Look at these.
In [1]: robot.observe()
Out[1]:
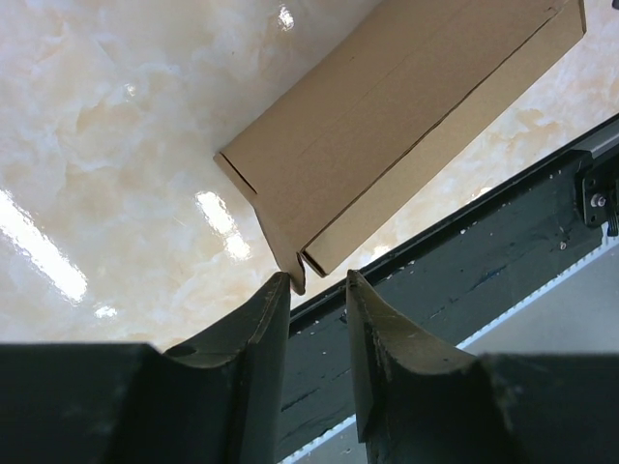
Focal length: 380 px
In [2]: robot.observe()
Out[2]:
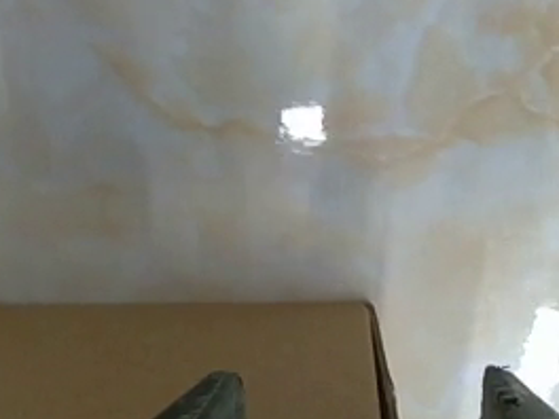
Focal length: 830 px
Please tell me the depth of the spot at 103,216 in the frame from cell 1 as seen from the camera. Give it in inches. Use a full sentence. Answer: The camera's distance to the spot at 103,216 in the frame from cell 1 comes out to 8.7 in.
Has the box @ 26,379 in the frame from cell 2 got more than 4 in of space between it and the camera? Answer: yes
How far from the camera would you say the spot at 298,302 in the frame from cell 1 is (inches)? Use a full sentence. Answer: The picture puts the spot at 298,302 in the frame from cell 1 at a depth of 11.5 in.
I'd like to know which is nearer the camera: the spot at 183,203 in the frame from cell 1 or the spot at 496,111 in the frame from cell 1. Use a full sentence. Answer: Depth-wise, of the spot at 183,203 in the frame from cell 1 and the spot at 496,111 in the frame from cell 1, the nearer is the spot at 496,111 in the frame from cell 1.
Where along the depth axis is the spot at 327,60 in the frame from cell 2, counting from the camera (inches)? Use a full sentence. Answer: The distance from the camera to the spot at 327,60 in the frame from cell 2 is 6.3 in.
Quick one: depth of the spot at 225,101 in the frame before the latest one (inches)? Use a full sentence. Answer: From where the picture was taken, the spot at 225,101 in the frame before the latest one is about 8.7 in away.
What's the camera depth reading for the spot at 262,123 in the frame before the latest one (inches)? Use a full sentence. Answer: The camera's distance to the spot at 262,123 in the frame before the latest one comes out to 8.6 in.
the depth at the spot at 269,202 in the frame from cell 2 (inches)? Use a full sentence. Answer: The camera depth at the spot at 269,202 in the frame from cell 2 is 7.0 in.
